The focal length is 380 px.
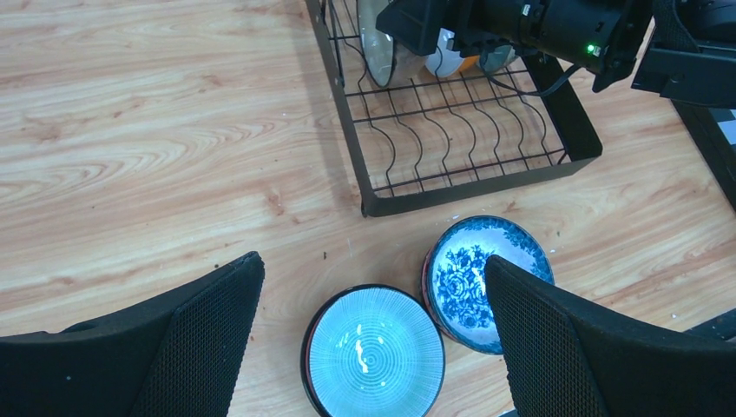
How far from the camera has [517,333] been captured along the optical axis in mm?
114

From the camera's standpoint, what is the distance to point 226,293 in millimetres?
111

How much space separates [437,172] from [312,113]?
0.172m

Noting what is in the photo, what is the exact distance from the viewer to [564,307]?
0.294ft

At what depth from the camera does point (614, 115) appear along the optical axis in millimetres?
546

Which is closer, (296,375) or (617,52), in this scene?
(617,52)

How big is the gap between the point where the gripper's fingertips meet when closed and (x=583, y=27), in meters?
0.220

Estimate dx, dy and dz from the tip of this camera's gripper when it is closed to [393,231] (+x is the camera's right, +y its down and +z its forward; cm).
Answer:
(2.2, 0.3, 27.9)

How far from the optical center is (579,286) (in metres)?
0.440

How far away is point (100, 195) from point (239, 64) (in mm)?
223

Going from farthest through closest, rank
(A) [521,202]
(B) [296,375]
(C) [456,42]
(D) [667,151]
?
1. (D) [667,151]
2. (A) [521,202]
3. (B) [296,375]
4. (C) [456,42]

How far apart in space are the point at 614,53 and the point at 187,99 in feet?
1.426

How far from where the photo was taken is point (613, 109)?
1.801 ft

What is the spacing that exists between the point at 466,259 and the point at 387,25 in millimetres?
236

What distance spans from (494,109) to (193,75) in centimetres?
39.1

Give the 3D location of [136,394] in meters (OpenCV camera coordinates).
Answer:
(-0.045, 0.035, 0.071)

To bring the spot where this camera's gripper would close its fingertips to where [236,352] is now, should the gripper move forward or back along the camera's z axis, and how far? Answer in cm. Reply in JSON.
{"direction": "back", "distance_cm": 2.9}

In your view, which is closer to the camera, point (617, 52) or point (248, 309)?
point (248, 309)

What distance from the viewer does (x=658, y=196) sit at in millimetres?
505

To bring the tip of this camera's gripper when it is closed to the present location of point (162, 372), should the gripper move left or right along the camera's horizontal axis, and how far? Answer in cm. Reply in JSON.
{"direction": "left", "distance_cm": 4.4}

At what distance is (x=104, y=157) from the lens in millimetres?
405

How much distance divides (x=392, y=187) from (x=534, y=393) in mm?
352

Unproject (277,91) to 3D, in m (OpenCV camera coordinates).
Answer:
(-0.122, -0.151, 0.469)

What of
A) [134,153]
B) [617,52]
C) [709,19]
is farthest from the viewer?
[134,153]

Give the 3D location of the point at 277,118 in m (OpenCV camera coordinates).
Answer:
(-0.119, -0.114, 0.456)

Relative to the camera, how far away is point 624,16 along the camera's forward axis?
9.13 inches

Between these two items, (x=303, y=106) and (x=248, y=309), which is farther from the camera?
(x=303, y=106)
